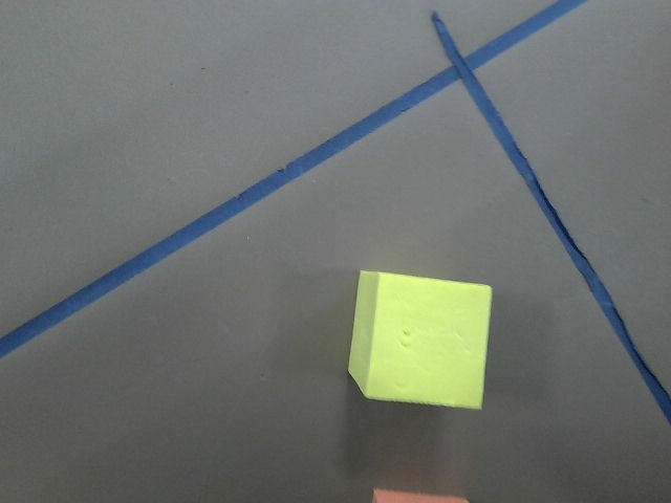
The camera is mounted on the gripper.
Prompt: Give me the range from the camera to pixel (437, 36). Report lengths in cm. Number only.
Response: 31.0

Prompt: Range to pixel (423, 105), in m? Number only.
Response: 0.308

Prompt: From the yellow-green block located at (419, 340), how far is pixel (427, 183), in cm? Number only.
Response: 11.2

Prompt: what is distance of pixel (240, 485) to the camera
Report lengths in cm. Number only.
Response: 29.0

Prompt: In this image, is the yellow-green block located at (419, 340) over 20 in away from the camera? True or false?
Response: False.

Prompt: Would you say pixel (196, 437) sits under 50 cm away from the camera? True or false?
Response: True.

